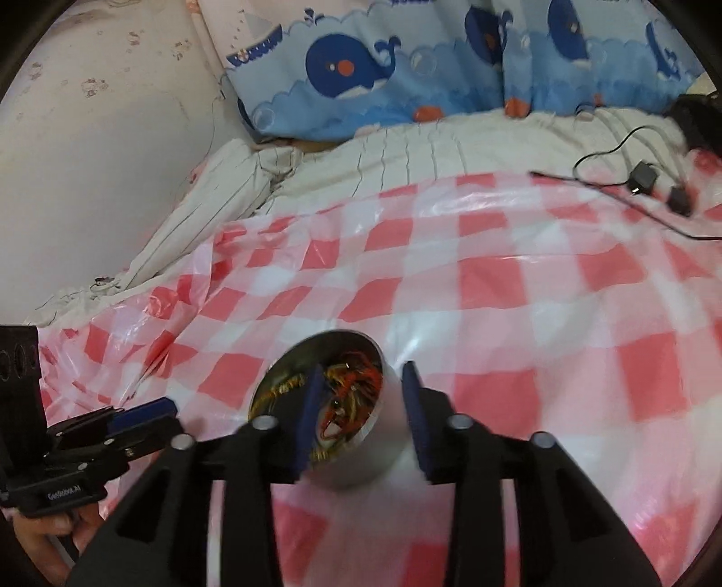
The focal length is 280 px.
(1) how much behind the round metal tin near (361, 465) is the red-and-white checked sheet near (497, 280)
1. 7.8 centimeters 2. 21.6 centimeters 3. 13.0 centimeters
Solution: 1
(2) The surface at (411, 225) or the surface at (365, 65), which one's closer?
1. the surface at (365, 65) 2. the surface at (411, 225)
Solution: 2
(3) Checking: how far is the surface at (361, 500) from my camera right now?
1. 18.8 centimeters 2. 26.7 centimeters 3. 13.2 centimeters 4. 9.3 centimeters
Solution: 3
